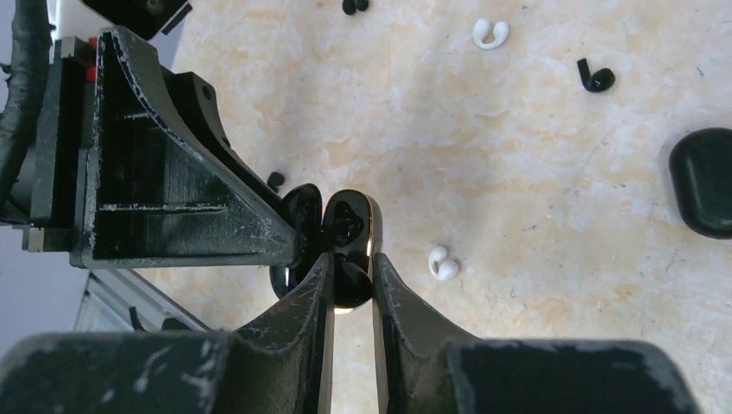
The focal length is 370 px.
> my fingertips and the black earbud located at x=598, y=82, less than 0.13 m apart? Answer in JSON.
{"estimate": false}
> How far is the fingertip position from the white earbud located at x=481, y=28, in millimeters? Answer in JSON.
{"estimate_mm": 246}
